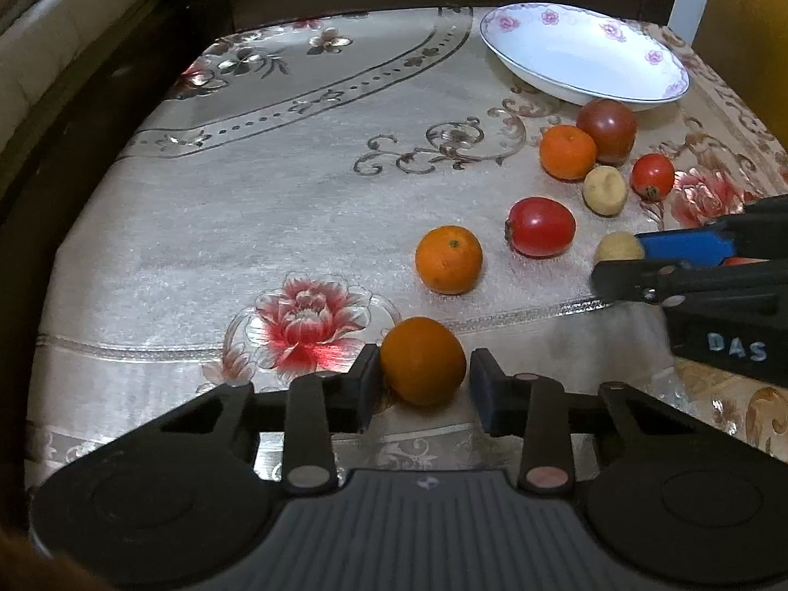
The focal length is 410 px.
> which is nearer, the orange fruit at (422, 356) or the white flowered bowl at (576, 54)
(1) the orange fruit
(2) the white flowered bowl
1
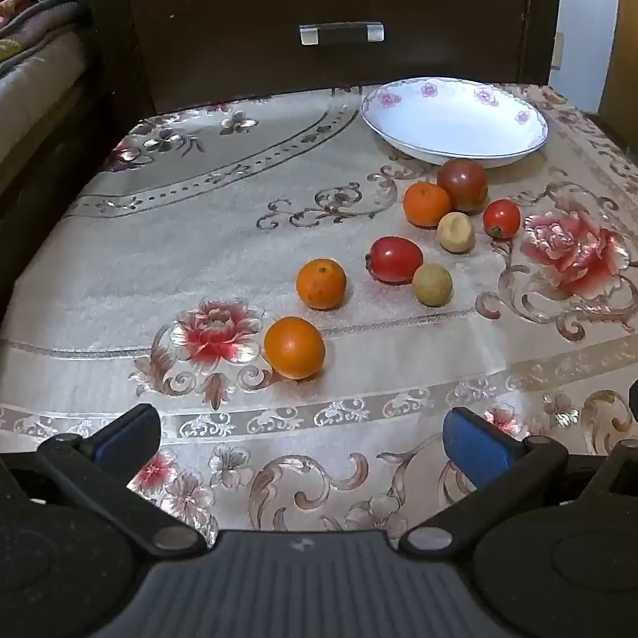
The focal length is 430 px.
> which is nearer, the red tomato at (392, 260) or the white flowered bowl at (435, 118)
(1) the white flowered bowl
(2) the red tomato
2
